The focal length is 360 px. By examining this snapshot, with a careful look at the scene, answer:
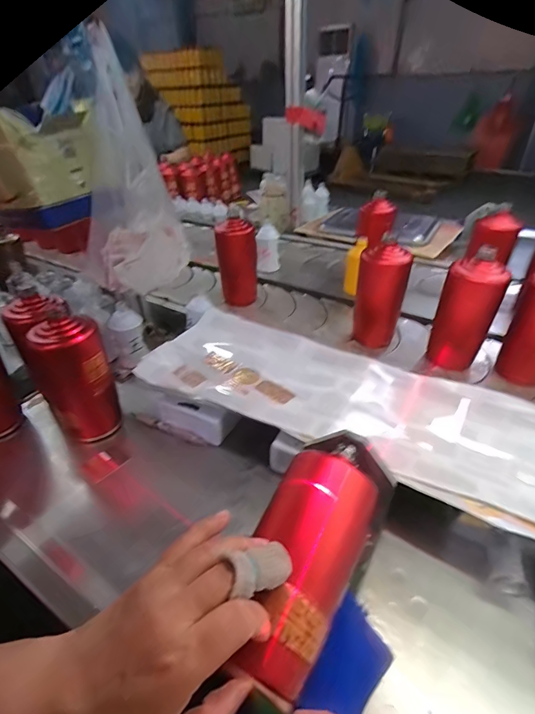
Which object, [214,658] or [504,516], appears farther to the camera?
[504,516]

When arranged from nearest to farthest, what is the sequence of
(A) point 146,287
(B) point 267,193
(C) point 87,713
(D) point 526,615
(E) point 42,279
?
(C) point 87,713
(D) point 526,615
(A) point 146,287
(E) point 42,279
(B) point 267,193

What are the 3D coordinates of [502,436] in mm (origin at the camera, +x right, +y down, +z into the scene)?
(300, 101, 459)

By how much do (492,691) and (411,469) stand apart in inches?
7.31

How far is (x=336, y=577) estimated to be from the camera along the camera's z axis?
0.282 m

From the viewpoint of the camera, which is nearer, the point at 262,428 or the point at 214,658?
the point at 214,658

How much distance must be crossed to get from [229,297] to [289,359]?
0.253 m

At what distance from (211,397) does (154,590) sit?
307mm

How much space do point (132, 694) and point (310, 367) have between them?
429 mm

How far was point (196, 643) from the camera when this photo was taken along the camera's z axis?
19.4 cm

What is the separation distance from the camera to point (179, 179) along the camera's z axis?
1313mm

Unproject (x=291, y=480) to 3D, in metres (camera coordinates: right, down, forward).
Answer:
(0.021, 0.108, 0.314)

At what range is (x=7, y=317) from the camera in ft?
1.559

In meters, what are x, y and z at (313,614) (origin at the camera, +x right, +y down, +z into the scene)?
(0.032, 0.177, 0.247)

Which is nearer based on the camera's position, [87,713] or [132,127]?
[87,713]

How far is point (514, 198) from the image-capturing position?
6.073 ft

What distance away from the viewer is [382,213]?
2.555 feet

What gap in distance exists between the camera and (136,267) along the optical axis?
0.564 meters

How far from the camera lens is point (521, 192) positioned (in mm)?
1832

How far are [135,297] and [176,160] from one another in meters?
1.058

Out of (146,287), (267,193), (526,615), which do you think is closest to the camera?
(526,615)

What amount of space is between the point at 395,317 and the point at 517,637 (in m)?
0.451

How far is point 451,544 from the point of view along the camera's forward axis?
1.287 feet
